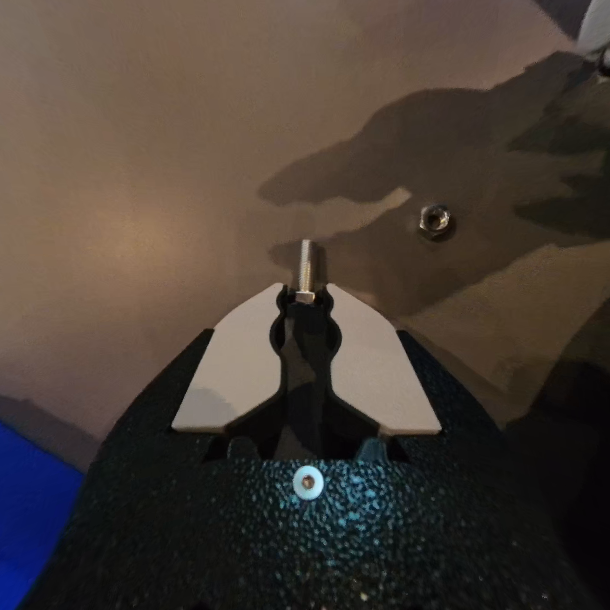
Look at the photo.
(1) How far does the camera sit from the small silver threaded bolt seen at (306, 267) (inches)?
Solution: Roughly 5.5 in
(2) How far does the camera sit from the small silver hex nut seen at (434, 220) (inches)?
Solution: Roughly 5.7 in
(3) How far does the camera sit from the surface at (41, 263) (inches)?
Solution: Roughly 6.3 in
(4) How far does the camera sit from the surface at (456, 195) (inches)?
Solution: Roughly 5.8 in
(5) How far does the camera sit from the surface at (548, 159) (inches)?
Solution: Roughly 5.7 in
